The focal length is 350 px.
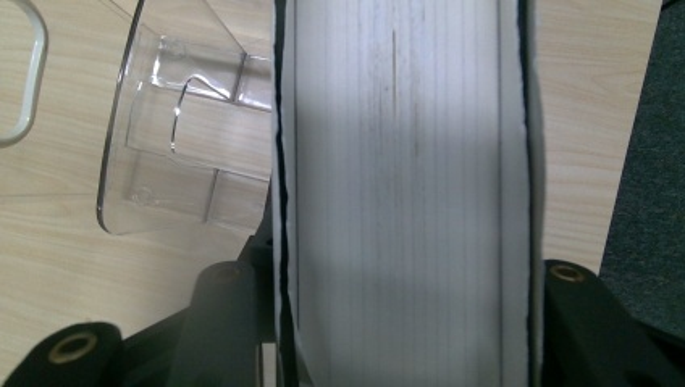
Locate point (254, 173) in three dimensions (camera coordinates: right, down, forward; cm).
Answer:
(-7.1, -1.6, 28.7)

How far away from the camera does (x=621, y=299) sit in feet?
3.00

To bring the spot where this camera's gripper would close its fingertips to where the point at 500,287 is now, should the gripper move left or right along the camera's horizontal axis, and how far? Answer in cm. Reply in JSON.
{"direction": "right", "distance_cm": 1.9}

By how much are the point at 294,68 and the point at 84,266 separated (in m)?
0.33

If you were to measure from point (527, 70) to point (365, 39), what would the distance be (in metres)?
0.03

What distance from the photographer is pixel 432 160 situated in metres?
0.06

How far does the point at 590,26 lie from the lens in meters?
0.27

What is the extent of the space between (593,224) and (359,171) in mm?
280

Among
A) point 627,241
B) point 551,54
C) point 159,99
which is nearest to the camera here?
point 551,54

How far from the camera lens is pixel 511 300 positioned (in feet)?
0.20

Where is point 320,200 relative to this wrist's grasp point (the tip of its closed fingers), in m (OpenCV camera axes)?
(-0.013, -0.005, -0.046)

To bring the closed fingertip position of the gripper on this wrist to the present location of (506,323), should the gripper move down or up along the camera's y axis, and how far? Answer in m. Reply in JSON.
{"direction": "down", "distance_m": 0.017}

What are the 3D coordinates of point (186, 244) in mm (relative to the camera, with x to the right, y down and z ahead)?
(-129, 43, 292)

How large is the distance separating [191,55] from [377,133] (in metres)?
0.28

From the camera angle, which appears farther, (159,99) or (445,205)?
(159,99)

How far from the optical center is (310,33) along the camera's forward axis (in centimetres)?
6.5

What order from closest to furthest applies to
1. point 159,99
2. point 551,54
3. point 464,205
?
1. point 464,205
2. point 551,54
3. point 159,99

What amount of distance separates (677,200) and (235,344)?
122.1 cm

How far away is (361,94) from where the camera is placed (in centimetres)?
6.4

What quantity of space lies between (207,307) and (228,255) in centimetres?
23.6

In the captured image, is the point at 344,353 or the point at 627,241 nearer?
the point at 344,353

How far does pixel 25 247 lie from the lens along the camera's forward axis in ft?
0.99

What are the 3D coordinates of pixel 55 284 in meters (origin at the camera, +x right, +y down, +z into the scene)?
(-0.248, 0.080, 0.301)

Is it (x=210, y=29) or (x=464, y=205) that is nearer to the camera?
(x=464, y=205)

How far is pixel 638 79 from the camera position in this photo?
266 mm

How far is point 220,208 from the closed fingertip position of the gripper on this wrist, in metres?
0.21

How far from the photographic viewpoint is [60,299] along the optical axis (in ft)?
0.99
